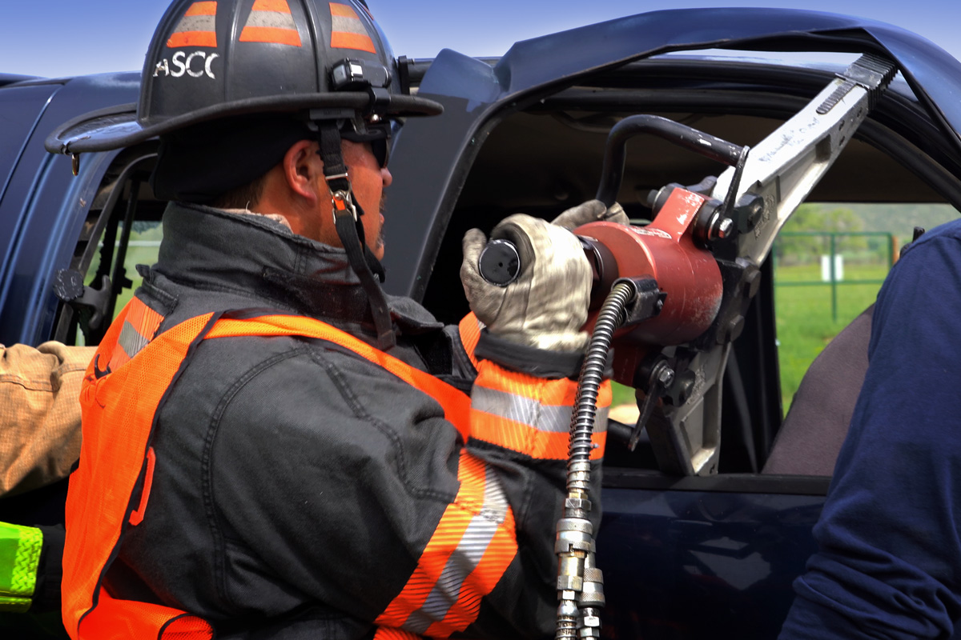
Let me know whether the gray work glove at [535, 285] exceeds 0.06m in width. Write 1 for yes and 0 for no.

1

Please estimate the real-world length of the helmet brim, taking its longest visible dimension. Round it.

roughly 0.4m

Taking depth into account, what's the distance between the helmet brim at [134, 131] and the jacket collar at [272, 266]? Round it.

roughly 0.2m

